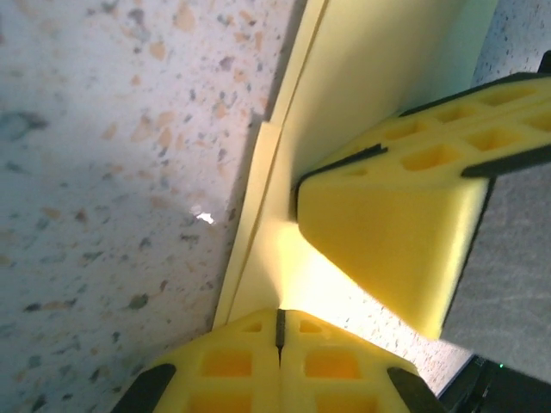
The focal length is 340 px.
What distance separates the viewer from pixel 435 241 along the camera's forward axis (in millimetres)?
58

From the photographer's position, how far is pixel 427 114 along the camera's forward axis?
0.290 ft

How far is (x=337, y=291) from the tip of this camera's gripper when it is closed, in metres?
0.028

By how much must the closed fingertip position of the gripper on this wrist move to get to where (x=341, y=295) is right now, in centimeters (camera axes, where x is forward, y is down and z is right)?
(2.2, -0.3, 2.1)

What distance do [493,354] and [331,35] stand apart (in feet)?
0.248

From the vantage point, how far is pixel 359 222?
6.9 cm

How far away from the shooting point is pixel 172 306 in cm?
7.1

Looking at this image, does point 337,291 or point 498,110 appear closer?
point 498,110

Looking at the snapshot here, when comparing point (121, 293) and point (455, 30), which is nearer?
point (121, 293)

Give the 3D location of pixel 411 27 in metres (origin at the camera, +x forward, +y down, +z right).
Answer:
(0.092, -0.049, 0.038)

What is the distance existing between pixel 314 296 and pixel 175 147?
2.59 inches

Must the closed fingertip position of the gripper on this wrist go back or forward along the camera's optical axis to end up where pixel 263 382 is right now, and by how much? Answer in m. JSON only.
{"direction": "back", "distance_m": 0.034}

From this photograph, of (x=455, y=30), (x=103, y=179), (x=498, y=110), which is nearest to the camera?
(x=103, y=179)

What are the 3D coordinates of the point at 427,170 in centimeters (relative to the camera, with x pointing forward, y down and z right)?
(6.2, -0.7, 2.8)

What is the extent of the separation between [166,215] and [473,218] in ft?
0.176

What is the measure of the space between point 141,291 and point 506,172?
0.219ft

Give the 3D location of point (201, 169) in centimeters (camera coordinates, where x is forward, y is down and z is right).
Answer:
(6.5, -0.7, -1.4)

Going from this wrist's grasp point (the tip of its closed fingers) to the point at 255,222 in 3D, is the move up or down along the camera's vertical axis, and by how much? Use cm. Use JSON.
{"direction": "up", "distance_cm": 3.0}

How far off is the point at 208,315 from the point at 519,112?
8.1 cm

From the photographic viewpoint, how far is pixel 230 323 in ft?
0.266

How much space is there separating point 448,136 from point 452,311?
0.036m

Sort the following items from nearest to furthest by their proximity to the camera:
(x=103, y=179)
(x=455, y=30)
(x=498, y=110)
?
(x=103, y=179), (x=498, y=110), (x=455, y=30)

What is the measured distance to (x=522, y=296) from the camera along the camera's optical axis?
0.198ft

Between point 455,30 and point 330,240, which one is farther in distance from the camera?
point 455,30

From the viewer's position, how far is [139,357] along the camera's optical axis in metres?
0.069

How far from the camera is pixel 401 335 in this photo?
167 mm

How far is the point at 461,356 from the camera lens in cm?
27.5
